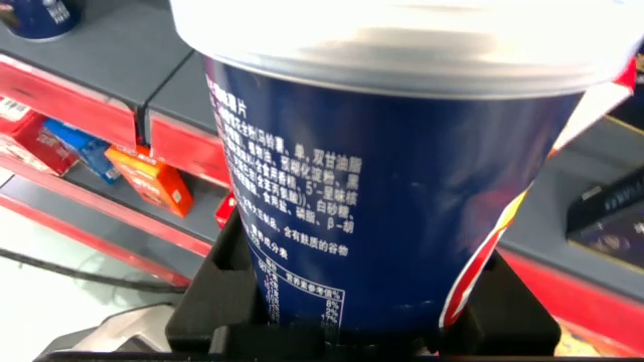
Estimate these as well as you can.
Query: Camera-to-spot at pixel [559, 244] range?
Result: 10.1 in
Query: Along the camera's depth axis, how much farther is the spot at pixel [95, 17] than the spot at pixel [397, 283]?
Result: 10.8 in
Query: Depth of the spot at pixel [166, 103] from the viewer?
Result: 11.2 in
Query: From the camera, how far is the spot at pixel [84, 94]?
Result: 11.9 in
